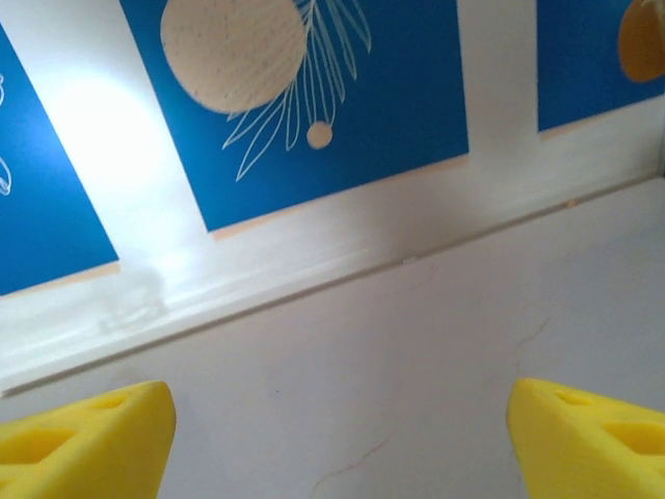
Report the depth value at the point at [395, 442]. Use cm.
Roughly 35.6 cm.
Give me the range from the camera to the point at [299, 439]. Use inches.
Roughly 15.0 in.
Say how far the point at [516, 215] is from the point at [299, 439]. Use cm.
Roughly 53.2 cm.
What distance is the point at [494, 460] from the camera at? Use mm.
Roughly 321 mm.
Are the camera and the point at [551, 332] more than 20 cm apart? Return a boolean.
True
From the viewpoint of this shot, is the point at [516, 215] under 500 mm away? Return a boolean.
False
